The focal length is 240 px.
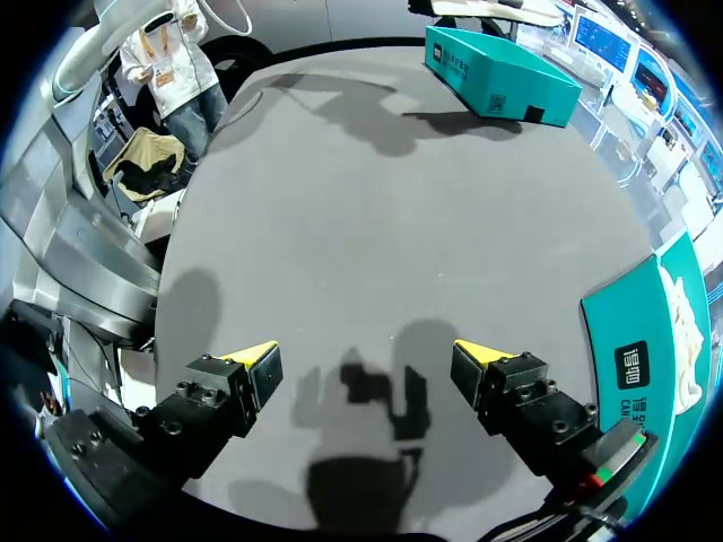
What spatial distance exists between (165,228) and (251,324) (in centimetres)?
71.4

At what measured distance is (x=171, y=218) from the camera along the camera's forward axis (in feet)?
2.100

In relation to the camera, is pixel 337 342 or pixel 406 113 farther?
pixel 406 113

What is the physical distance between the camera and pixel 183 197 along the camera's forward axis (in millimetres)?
365

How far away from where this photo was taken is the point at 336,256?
280mm

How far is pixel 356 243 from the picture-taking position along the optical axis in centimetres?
28.6

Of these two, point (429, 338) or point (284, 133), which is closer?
point (429, 338)

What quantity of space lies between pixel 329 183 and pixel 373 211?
8.5cm

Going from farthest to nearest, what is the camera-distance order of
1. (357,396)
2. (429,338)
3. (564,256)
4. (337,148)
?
(337,148) → (564,256) → (429,338) → (357,396)

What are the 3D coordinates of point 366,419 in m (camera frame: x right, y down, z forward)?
(0.000, 0.158, 0.199)

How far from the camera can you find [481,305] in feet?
0.787

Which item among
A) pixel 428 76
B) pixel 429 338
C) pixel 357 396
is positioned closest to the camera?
pixel 357 396

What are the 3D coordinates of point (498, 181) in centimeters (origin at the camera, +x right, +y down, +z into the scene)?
(20.4, -12.2, 31.6)

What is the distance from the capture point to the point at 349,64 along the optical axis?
22.59 inches

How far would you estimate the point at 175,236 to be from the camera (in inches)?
12.65

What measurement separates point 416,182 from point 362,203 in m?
0.085

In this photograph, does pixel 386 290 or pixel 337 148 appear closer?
pixel 386 290

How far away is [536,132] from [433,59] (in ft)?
1.174

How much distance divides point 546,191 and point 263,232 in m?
0.444

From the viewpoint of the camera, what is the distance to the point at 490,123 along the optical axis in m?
0.386

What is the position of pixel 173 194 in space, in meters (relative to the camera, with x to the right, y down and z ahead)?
(-0.764, -0.258, 0.695)

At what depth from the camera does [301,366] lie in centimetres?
22.7

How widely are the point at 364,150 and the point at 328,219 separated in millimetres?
144
